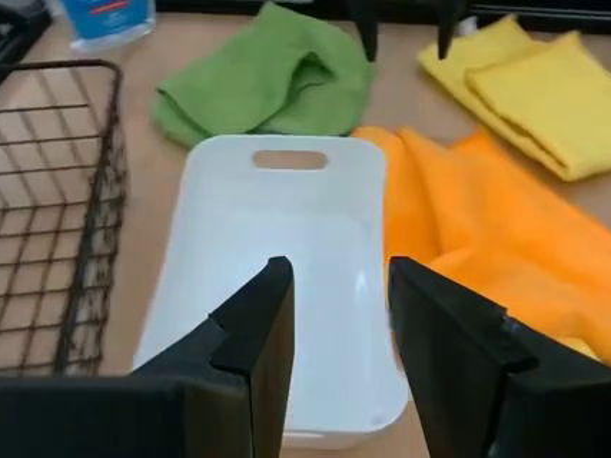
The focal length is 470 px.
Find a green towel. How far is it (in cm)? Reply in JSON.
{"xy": [282, 80], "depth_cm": 46.7}
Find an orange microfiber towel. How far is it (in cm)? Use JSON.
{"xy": [480, 222], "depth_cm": 35.6}
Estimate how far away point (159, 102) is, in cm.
46.6
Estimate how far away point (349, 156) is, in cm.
34.9
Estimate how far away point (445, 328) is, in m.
0.073
